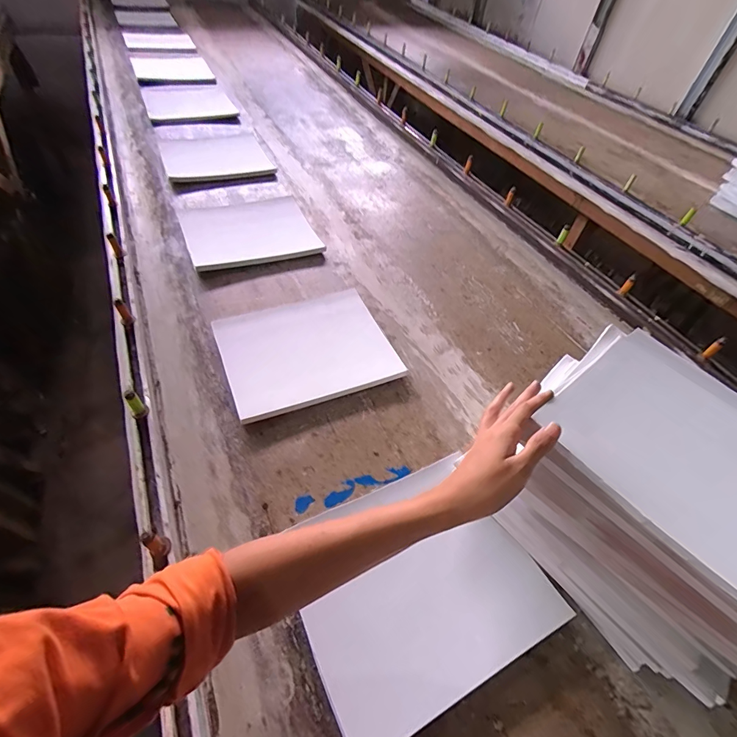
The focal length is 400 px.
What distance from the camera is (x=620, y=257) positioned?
156.6cm

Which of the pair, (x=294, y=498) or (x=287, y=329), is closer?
(x=294, y=498)

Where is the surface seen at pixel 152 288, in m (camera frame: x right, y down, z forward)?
(-0.406, -0.151, 0.745)

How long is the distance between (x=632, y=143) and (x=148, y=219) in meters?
1.735

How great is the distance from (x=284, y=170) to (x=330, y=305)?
597 mm

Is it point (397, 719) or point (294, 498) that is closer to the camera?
point (397, 719)

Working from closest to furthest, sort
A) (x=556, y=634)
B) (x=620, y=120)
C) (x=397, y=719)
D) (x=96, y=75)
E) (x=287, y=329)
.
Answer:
(x=397, y=719) → (x=556, y=634) → (x=287, y=329) → (x=96, y=75) → (x=620, y=120)

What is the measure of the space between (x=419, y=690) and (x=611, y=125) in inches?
82.04

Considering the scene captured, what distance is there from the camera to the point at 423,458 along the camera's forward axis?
57.2cm

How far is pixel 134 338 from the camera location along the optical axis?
0.619 m

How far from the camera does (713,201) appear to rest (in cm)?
117.6

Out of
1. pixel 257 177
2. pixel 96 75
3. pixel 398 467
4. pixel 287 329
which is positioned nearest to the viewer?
pixel 398 467

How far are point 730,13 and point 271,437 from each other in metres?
2.788

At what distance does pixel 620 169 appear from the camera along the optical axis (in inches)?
50.82

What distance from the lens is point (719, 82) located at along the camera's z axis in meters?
1.785

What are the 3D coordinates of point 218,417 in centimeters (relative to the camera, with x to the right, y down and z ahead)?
(-21.9, 7.2, 57.9)

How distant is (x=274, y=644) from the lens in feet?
1.350

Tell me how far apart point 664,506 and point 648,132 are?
73.74 inches

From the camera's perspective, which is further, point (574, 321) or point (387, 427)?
point (574, 321)

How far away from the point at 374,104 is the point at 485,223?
91.0 centimetres

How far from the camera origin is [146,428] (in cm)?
51.5

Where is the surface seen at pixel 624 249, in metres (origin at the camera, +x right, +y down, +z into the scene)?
(1.004, -0.466, 1.553)

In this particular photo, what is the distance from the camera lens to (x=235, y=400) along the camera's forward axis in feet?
1.919
